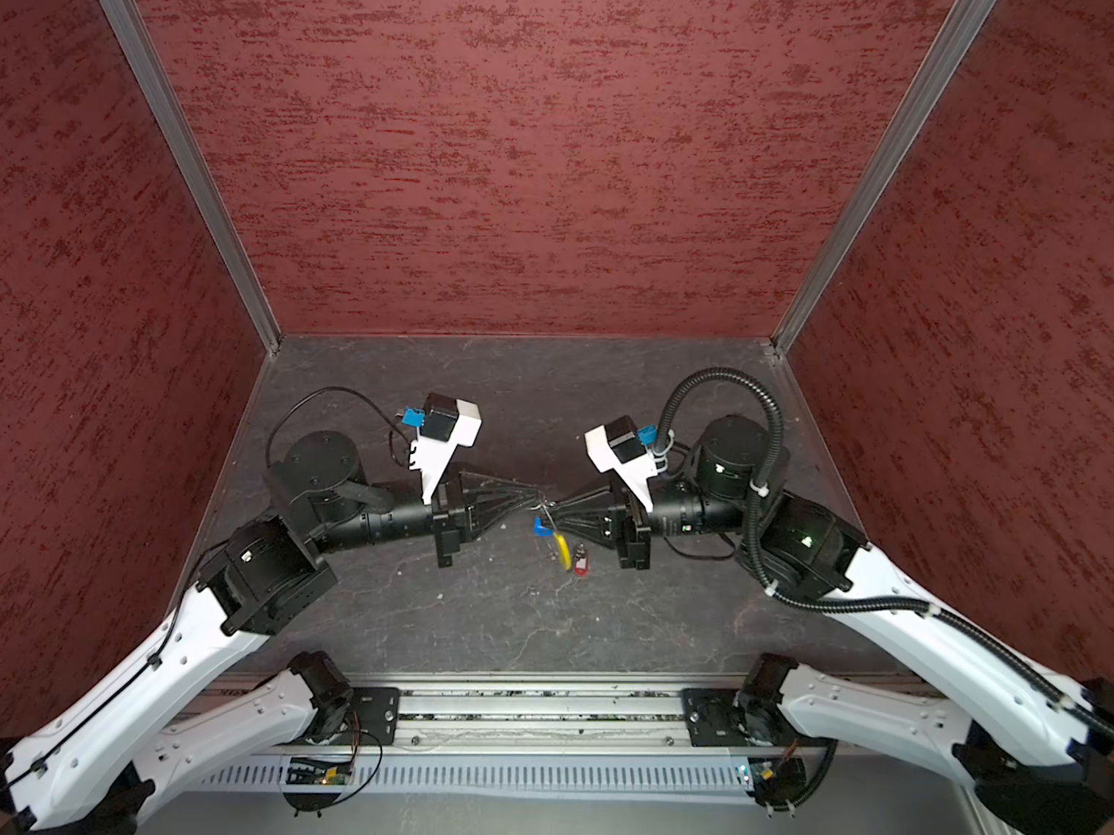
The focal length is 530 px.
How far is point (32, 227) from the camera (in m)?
0.64
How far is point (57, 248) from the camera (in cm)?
66.5
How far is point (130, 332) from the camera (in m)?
0.80
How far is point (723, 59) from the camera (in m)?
0.81
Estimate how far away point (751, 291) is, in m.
1.17
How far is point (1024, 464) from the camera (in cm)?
69.4
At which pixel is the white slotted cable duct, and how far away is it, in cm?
(372, 777), 69.8 cm
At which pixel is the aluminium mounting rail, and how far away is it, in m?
(434, 718), 0.767 m
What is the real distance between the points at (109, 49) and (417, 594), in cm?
93.0
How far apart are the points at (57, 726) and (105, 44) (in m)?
0.86
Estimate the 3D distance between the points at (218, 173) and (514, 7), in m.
0.59
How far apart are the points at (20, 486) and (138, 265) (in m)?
0.37
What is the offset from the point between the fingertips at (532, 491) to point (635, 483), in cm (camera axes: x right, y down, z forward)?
9.4, -1.2, -2.3
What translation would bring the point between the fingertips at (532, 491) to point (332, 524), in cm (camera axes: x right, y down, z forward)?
-16.9, 1.2, -7.9
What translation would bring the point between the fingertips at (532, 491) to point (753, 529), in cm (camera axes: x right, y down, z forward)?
19.9, 2.9, -3.2
